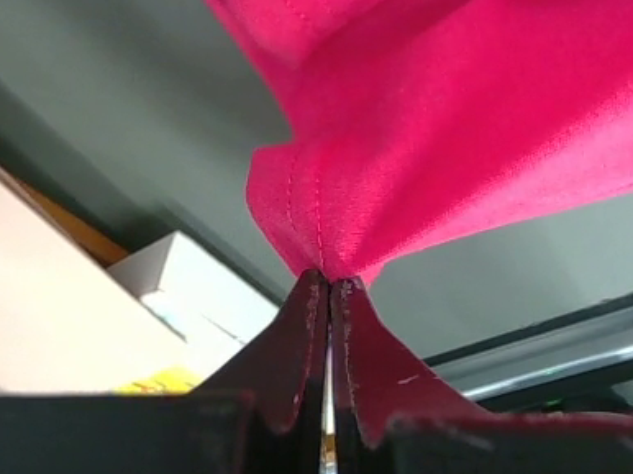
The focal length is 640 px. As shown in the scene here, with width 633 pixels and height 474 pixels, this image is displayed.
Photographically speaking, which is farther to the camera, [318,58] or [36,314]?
[36,314]

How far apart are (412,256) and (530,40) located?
4.58 inches

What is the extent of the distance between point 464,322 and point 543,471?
259 millimetres

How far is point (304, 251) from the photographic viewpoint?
14.1 cm

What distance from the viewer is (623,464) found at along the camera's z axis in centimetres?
3.2

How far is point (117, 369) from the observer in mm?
238

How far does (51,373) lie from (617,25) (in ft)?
0.72

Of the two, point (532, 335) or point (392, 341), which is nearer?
point (392, 341)

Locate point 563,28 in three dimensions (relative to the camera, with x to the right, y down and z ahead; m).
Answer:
(0.058, -0.049, 0.147)

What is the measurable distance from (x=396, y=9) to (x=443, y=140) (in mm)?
42

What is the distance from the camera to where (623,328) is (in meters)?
0.30

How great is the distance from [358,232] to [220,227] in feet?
0.37

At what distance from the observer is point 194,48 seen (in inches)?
7.23

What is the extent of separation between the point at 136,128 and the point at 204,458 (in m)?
0.19

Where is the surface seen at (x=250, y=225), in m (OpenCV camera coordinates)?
(-0.025, -0.005, 0.240)

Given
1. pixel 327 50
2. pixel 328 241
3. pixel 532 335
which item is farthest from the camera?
pixel 532 335

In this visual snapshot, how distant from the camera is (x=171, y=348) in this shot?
22.8cm

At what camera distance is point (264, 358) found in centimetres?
9.4

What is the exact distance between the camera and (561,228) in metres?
0.24

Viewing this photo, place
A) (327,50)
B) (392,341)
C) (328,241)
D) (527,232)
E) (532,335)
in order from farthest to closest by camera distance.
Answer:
1. (532,335)
2. (527,232)
3. (327,50)
4. (328,241)
5. (392,341)

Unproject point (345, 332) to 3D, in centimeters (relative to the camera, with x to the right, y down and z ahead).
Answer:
(0.5, 1.5, 10.4)

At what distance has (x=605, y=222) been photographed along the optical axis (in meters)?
0.23

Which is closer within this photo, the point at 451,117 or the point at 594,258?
the point at 451,117
